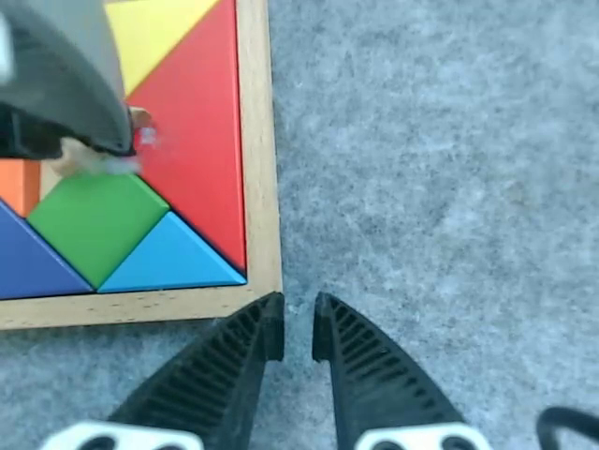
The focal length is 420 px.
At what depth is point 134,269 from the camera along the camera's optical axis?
0.452 ft

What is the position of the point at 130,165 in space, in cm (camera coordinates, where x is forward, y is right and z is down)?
(14.1, -6.0, -2.0)

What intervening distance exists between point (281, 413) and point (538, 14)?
0.16 metres

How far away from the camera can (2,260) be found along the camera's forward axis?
5.56 inches

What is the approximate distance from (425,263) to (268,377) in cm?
6.3

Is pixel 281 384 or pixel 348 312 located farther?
pixel 281 384

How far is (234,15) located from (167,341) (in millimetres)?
113

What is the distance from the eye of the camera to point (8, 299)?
5.50 inches

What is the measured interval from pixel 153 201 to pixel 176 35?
0.06 m

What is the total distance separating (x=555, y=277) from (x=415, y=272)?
0.04 metres

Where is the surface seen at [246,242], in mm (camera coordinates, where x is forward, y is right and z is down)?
(137, -21, 5)

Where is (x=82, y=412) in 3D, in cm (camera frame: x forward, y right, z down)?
(14.1, -7.6, 6.2)

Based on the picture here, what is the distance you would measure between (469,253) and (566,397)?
52 mm

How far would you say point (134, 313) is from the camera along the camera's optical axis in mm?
136

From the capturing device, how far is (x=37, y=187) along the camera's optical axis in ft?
0.47

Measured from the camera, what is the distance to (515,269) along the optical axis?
0.442ft

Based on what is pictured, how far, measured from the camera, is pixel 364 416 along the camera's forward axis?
0.08 metres

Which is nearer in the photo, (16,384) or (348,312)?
(348,312)

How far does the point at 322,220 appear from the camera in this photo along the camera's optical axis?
14.3cm

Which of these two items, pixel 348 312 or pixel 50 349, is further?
pixel 50 349

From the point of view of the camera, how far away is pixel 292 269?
14.2 centimetres
